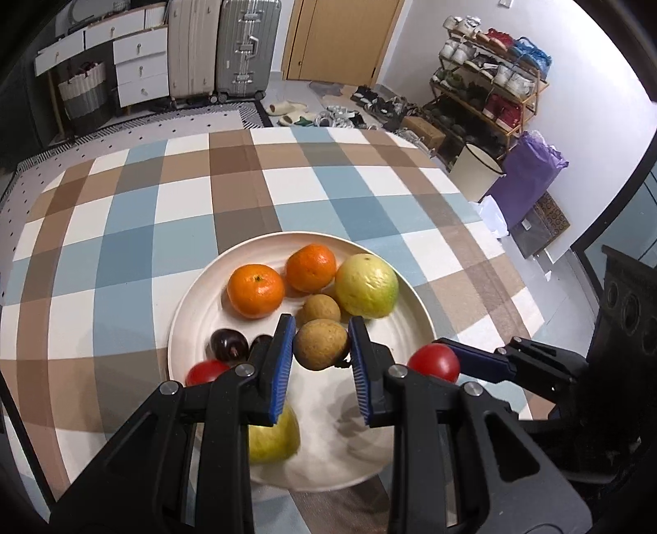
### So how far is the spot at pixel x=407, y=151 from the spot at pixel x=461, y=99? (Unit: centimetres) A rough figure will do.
It comes to 119 cm.

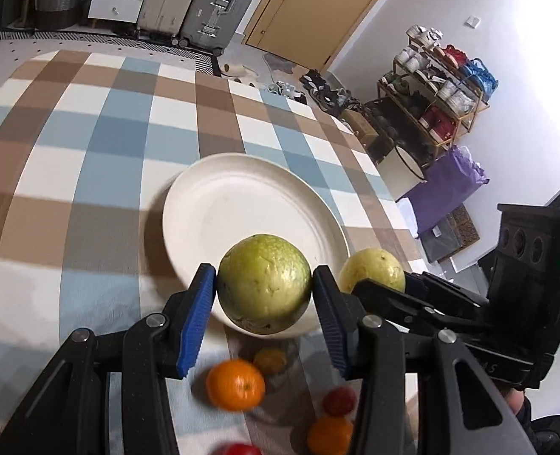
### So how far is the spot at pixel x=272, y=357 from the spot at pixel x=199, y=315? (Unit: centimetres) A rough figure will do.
It comes to 12 cm.

